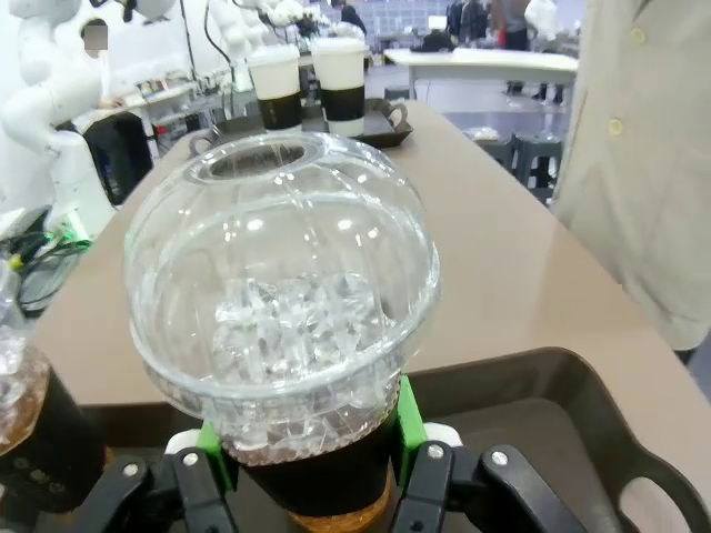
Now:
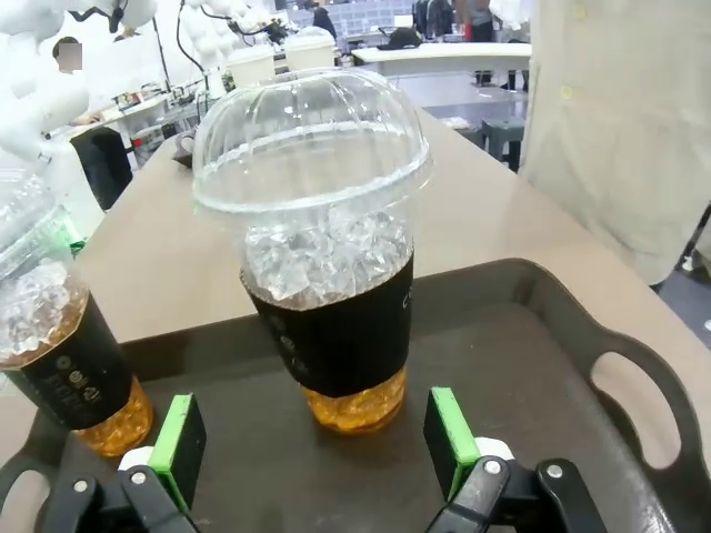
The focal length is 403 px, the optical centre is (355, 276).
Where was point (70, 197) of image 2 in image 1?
[79, 192]
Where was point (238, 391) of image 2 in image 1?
hidden
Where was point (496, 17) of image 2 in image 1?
[531, 25]
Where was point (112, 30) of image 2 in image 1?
[126, 19]
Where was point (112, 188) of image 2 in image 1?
[130, 176]
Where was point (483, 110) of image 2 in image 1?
[513, 120]
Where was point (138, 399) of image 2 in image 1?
hidden
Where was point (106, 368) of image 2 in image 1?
[71, 463]
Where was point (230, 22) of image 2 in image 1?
[260, 14]
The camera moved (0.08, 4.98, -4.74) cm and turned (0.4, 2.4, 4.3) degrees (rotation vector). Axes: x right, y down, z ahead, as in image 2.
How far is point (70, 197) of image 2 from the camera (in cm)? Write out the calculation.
Same point in image 1: (79, 192)
Lens distortion: too large to triangulate
Depth ~ 74.7 cm
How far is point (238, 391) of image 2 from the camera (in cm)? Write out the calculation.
Same point in image 1: hidden, so can't triangulate
Depth ~ 25.2 cm
